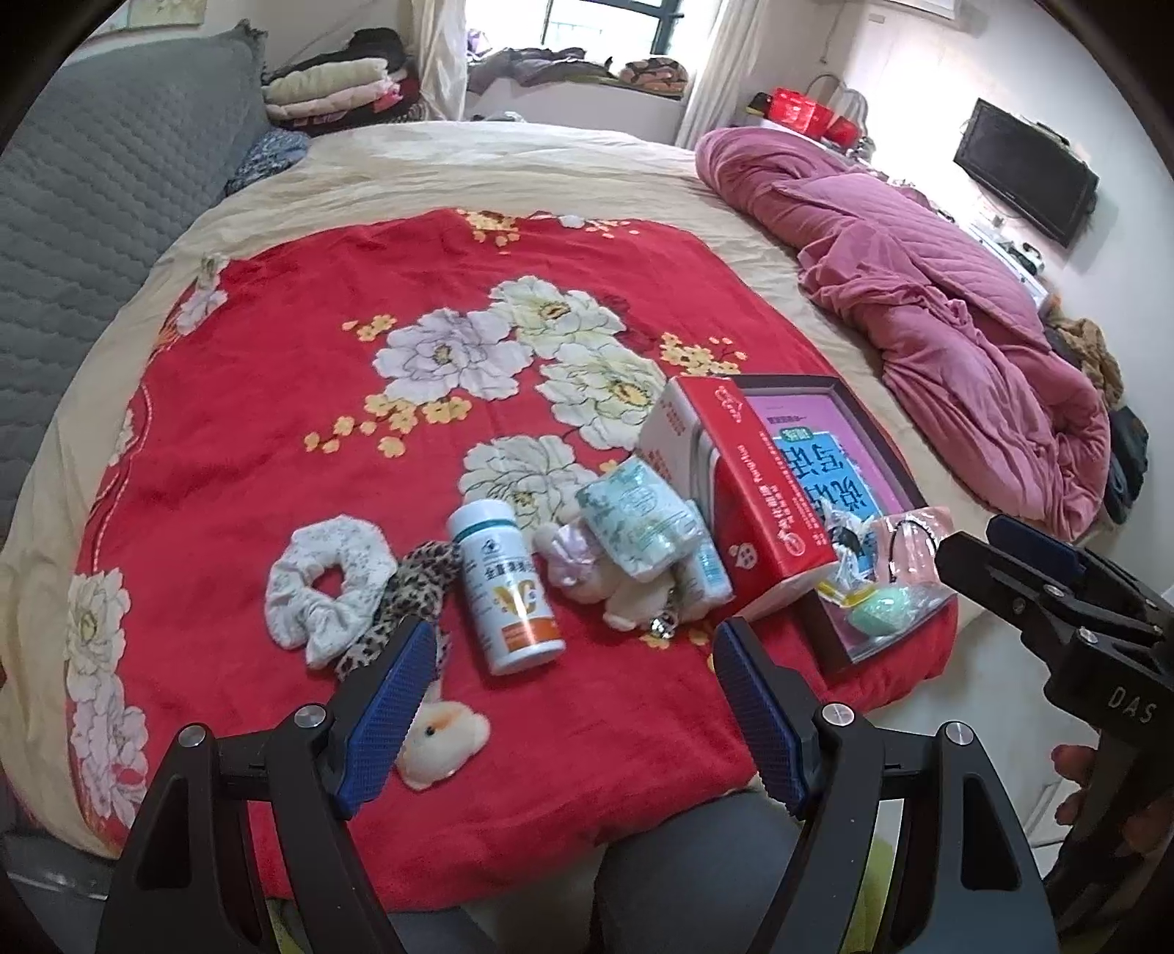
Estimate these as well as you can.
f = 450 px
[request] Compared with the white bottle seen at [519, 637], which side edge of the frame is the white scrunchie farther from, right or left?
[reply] right
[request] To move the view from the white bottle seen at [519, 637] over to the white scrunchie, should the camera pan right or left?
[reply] left
